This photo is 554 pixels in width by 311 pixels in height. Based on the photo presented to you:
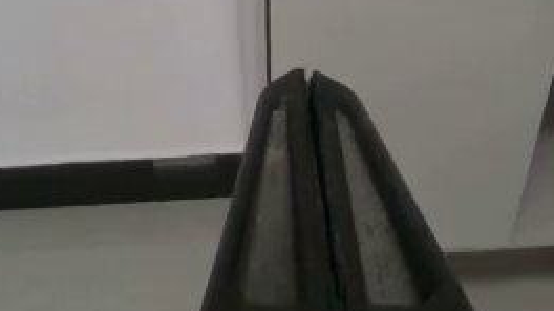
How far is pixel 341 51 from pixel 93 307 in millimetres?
444

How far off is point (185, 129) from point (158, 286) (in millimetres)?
194

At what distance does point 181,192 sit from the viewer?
0.889m

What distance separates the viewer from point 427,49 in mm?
538

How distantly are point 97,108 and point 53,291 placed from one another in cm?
22.2

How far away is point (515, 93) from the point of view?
57.5cm

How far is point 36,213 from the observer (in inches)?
34.05

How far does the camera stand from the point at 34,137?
0.830 metres

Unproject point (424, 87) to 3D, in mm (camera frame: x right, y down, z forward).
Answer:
(120, -57, 560)

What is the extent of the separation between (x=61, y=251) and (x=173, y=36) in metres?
0.297

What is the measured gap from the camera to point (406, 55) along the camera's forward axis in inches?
21.23

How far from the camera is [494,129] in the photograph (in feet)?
1.956

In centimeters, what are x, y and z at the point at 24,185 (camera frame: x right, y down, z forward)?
(-32.3, 3.8, 85.5)

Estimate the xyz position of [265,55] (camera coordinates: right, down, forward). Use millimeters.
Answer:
(-10, -78, 523)

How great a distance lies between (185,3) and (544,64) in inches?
15.27

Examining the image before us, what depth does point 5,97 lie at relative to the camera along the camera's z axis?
79.5 centimetres

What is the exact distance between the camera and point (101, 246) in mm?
838

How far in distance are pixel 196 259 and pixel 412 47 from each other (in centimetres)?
41.5
